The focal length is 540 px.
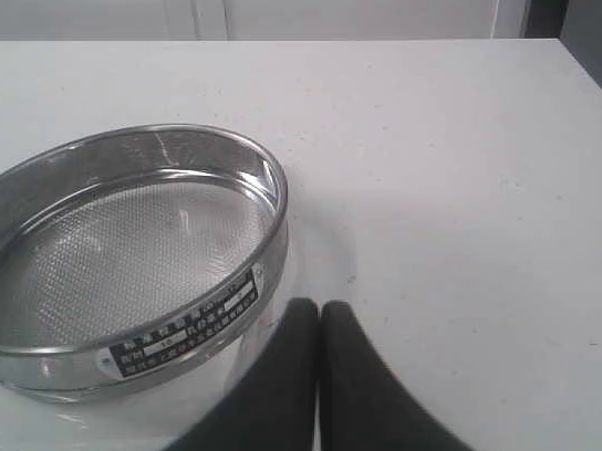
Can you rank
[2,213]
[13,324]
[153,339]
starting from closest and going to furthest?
[153,339] < [13,324] < [2,213]

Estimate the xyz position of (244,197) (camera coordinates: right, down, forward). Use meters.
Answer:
(-0.043, -0.021, 0.411)

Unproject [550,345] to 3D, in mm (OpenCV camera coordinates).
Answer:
(141, 68, 311)

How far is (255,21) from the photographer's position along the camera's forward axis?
3.647ft

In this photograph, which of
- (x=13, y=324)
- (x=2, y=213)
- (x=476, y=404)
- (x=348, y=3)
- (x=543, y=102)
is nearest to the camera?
(x=476, y=404)

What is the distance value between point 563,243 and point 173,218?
27.7 cm

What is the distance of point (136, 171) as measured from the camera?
429 mm

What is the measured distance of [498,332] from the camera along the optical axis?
31.9 centimetres

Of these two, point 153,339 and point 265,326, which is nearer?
point 153,339

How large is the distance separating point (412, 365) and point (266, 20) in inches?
37.69

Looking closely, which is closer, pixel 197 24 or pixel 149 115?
pixel 149 115

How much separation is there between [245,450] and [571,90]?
591 millimetres

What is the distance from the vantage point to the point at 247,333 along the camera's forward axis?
1.062 feet

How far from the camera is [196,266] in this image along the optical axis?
1.187 feet

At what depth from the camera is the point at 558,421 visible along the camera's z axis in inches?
10.85

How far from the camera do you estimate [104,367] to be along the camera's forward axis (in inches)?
10.34

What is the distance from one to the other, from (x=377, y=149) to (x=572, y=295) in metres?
0.21

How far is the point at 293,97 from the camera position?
1.854 ft

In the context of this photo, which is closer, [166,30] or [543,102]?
[543,102]

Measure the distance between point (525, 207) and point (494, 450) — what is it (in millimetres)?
202

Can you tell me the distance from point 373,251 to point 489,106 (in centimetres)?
24.9

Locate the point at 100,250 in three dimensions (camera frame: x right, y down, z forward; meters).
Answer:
(-0.133, 0.016, 0.371)

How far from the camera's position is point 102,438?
28.1cm
